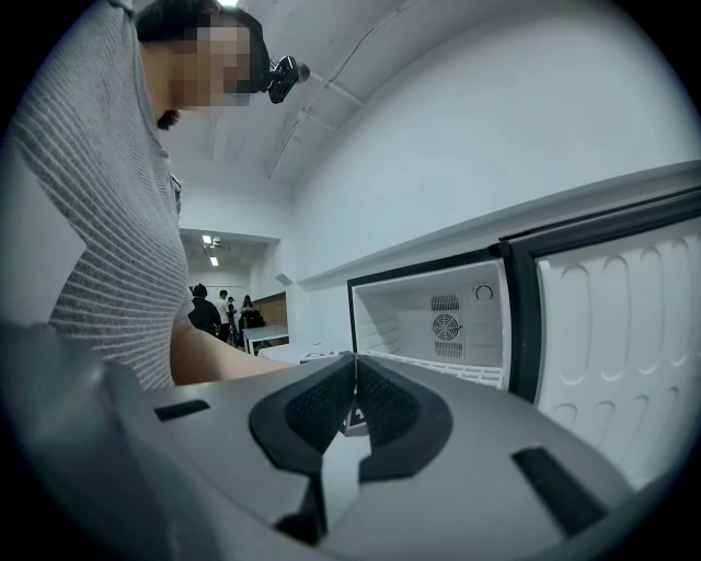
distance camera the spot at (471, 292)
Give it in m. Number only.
0.41
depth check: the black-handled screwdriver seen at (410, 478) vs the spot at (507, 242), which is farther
not found
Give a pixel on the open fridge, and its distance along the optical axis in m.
(437, 318), 0.48m
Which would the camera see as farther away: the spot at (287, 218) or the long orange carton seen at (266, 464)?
long orange carton not found
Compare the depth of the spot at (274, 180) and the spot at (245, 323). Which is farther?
spot at (245, 323)
